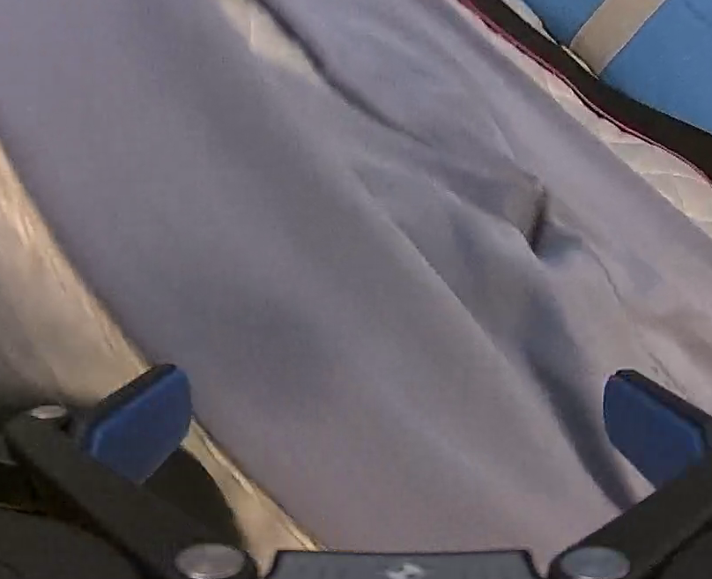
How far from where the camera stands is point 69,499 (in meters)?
0.072

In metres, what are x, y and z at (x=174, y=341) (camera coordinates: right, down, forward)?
(-0.067, 0.020, 0.236)

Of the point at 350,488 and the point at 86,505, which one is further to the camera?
the point at 350,488

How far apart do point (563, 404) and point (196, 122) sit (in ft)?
0.634

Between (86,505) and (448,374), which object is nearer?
(86,505)

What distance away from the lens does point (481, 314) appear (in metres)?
0.277

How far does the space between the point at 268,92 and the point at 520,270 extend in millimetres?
135

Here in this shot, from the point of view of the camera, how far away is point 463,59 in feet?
1.464

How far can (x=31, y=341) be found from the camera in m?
0.229

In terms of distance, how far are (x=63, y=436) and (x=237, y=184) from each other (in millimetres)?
183

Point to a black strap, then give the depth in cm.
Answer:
[624,112], 54.1 cm

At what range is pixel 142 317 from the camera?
0.772ft

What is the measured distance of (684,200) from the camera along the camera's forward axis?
49.7 centimetres

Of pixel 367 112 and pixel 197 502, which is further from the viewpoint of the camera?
pixel 367 112

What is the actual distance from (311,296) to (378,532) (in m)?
0.093

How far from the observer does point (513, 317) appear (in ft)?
0.898

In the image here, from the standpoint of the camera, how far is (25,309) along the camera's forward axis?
22.9 cm

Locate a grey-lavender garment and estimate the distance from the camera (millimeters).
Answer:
[263, 112], 272 millimeters

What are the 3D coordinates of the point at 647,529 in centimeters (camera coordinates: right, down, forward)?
(3.1, 2.7, 6.4)
